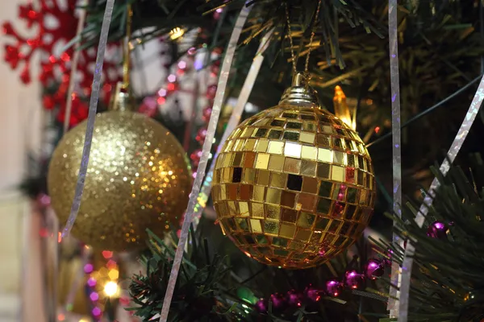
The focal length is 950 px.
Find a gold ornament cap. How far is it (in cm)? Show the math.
Location: (300, 93)
Edge pixels: (289, 87), (320, 105)
Apparent span = sqrt((320 - 289)^2 + (105 - 87)^2) = 36 px
True span: about 1.3 cm
Distance = focal length * true span / apparent span = 950 * 1.3 / 36 = 34.3 cm
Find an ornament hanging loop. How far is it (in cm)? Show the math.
Location: (124, 86)
Edge pixels: (121, 110), (130, 4)
Apparent span = sqrt((130 - 121)^2 + (110 - 4)^2) = 106 px
True span: about 5.0 cm
Distance = focal length * true span / apparent span = 950 * 5.0 / 106 = 44.8 cm
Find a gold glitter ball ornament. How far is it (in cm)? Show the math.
Location: (294, 183)
Edge pixels: (286, 266), (301, 76)
Apparent span = sqrt((301 - 286)^2 + (266 - 76)^2) = 191 px
True span: about 6.6 cm
Distance = focal length * true span / apparent span = 950 * 6.6 / 191 = 32.8 cm
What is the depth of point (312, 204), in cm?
32.2
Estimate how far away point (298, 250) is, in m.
0.331
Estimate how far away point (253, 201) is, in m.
0.327
